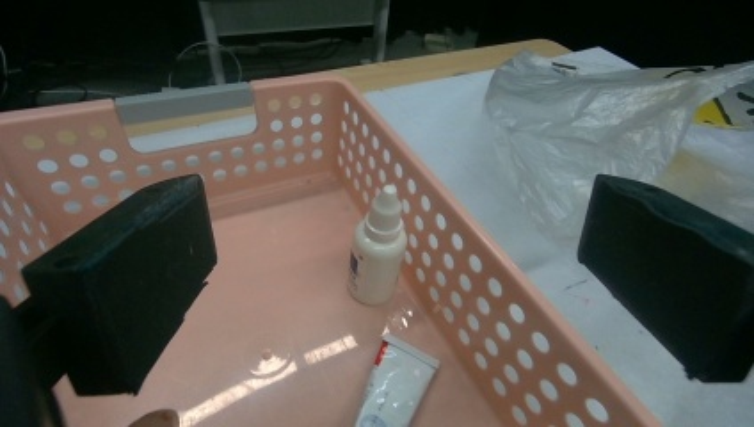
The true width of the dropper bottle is 3 centimetres.
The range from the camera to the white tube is 20 centimetres.
